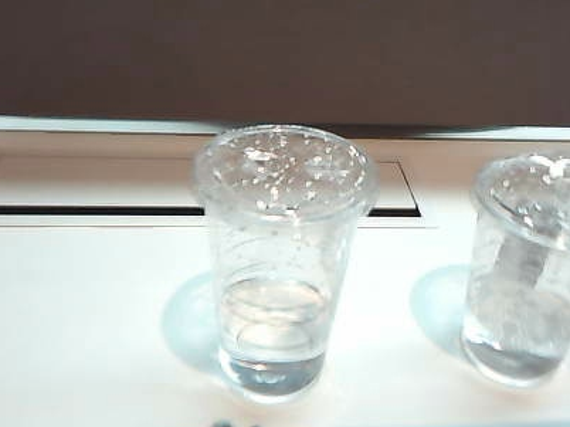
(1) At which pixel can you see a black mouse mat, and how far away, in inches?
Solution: Not in the image
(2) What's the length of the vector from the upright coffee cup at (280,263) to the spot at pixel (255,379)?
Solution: 4.0 inches
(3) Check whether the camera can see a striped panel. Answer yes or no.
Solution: No
